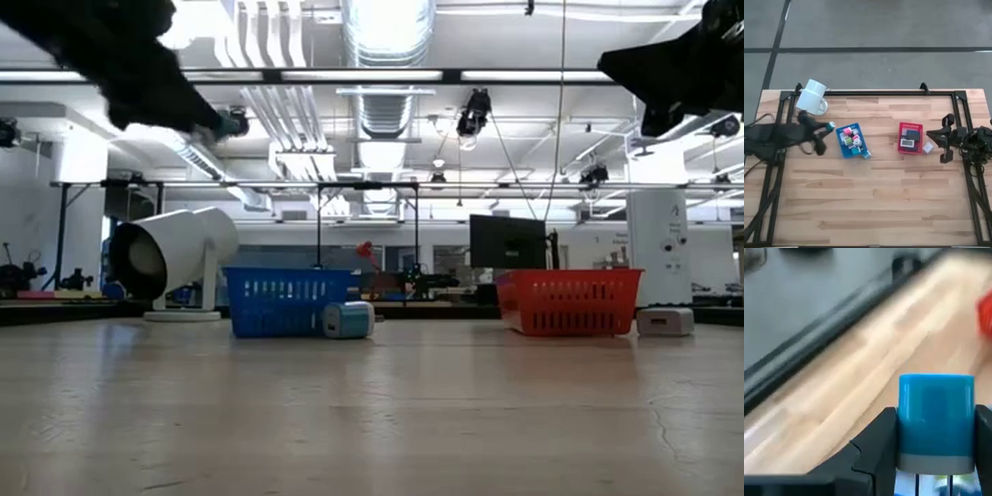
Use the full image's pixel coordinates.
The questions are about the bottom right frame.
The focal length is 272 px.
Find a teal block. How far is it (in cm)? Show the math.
Position in the image: (934, 422)
Opposite edges: (935, 374), (935, 474)
Size in pixels = 474 - 374 = 100 px
Physical size ≈ 3.3 cm
Depth = focal length * physical size / size in pixels = 272 * 3.3 / 100 = 9.0 cm
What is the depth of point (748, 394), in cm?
37.6
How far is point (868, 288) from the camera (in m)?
2.194
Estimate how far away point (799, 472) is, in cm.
30.9
